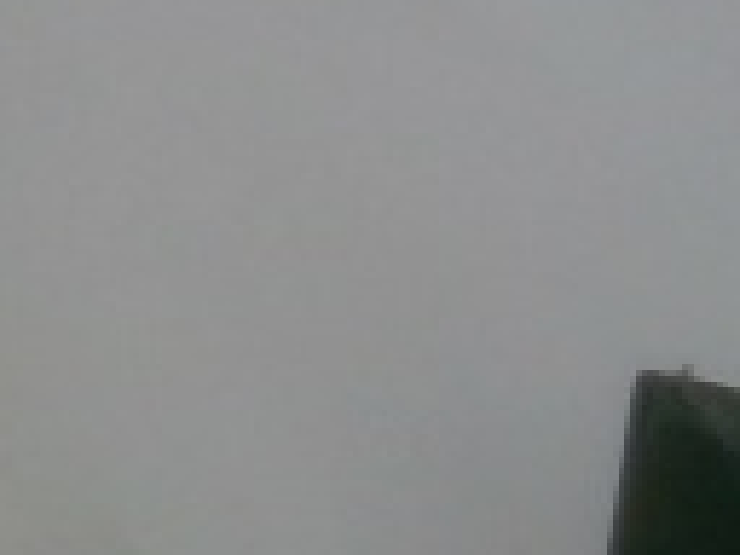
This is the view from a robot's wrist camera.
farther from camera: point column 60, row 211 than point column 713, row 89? No.
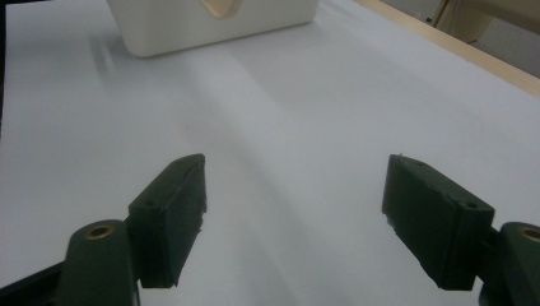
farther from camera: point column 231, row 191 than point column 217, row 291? Yes.
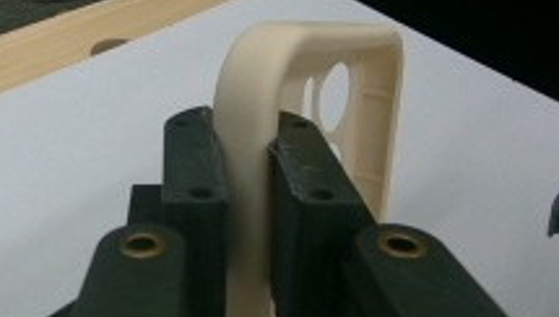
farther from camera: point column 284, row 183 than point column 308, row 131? No.
